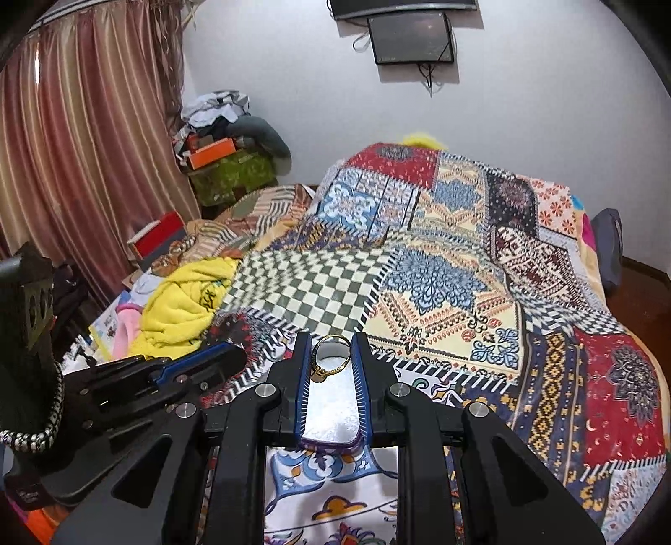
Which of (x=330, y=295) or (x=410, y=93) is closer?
(x=330, y=295)

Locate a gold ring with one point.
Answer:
(331, 356)

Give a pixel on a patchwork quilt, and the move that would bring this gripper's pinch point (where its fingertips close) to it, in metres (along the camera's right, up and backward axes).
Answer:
(440, 273), offset (0.136, 0.041, -0.162)

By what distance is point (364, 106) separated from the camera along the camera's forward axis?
3.901ft

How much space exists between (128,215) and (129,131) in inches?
23.36

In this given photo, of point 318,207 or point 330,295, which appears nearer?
point 330,295

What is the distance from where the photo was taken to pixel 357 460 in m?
0.173

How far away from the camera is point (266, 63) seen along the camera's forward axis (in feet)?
3.908

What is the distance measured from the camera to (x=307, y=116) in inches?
53.74

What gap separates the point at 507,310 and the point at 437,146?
4.086 feet

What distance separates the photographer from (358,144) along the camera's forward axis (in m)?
1.367

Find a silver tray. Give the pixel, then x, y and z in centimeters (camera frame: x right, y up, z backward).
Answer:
[331, 412], at (0.3, -11.0, -19.0)

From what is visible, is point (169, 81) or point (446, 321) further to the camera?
point (169, 81)

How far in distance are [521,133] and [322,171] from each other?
4.074 ft

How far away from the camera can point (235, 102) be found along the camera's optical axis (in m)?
1.269

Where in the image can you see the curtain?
[84,125]

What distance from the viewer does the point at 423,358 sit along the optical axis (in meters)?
0.221

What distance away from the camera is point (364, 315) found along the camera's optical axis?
0.906 feet

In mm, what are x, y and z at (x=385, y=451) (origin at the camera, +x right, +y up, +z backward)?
(48, -144, -175)

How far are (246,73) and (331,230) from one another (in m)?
1.579

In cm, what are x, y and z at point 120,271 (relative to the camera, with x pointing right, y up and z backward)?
(-133.4, 3.4, -128.0)
